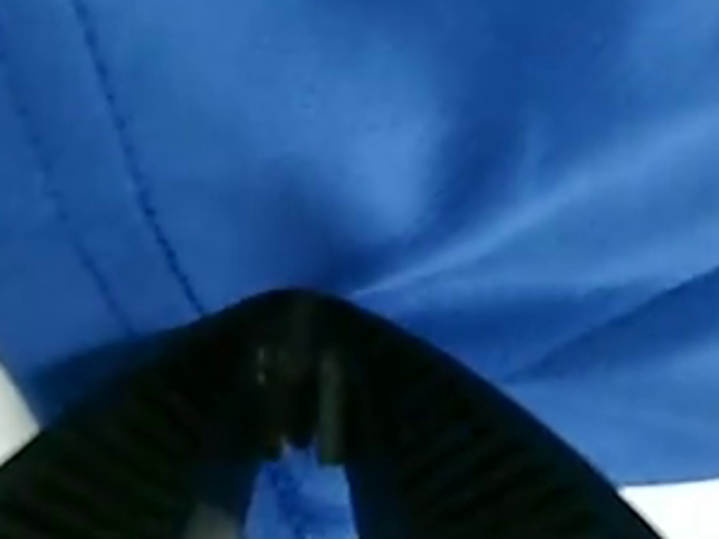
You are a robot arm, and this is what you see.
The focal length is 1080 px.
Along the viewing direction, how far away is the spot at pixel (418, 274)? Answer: Approximately 129 millimeters.
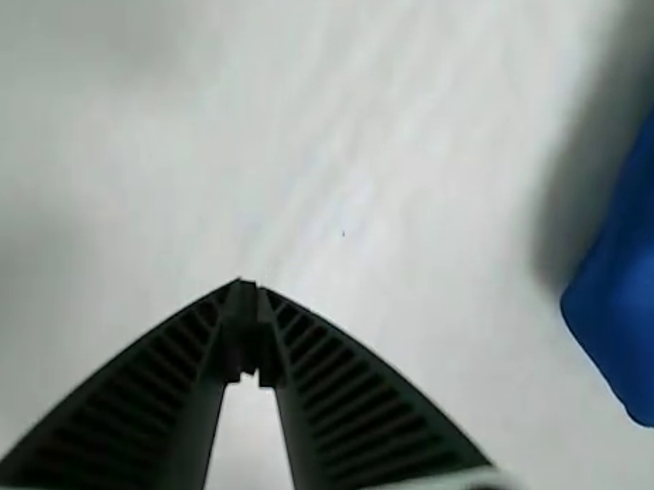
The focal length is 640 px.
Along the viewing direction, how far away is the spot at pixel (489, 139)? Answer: Approximately 168 millimeters.
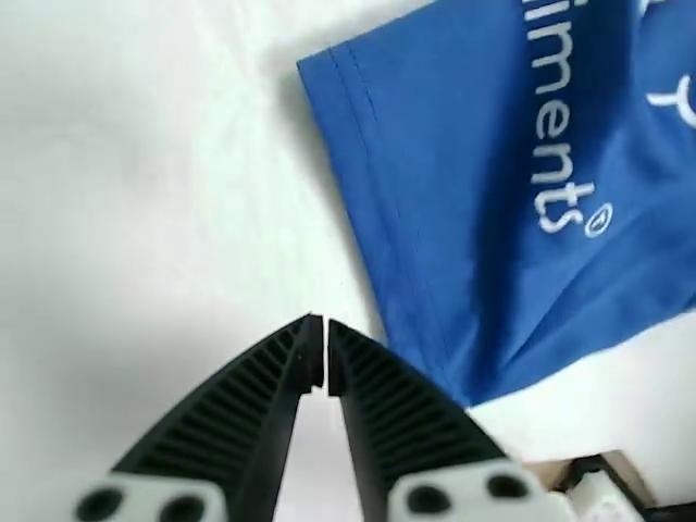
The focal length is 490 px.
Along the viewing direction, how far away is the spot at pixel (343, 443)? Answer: Approximately 245 millimeters.
